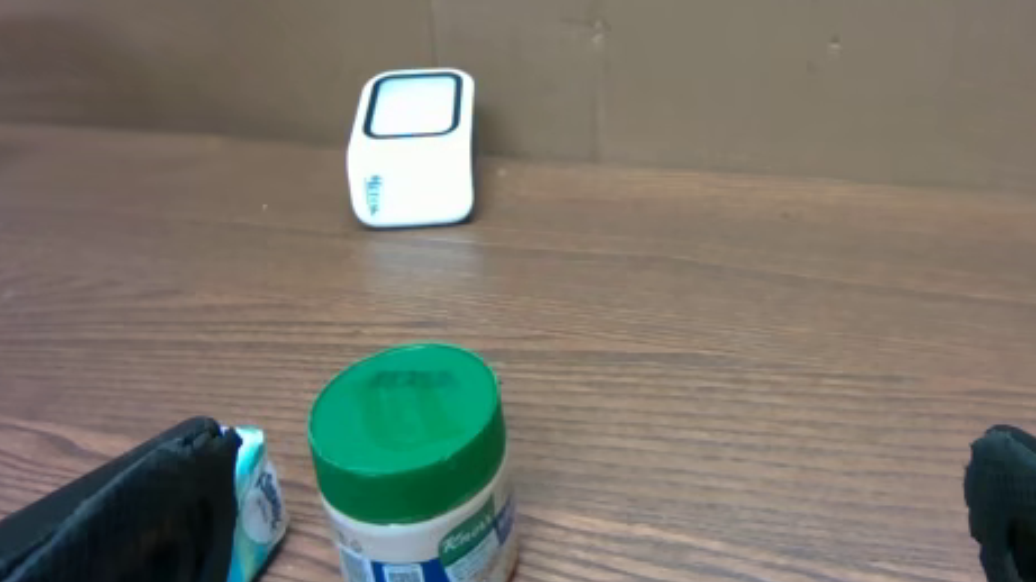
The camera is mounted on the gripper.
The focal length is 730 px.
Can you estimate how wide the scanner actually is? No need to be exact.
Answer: 4 in
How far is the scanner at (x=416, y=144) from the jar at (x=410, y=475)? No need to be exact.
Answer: 14 in
